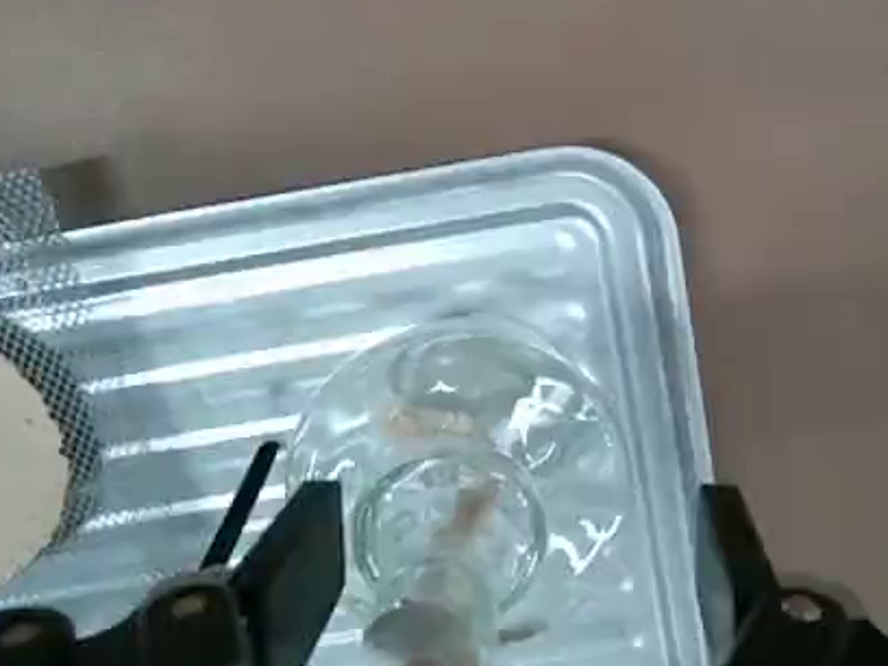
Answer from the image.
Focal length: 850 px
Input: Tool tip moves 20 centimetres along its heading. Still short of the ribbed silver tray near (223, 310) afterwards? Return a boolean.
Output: false
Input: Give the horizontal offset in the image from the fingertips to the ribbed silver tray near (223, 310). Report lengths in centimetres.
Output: left by 8.5 centimetres
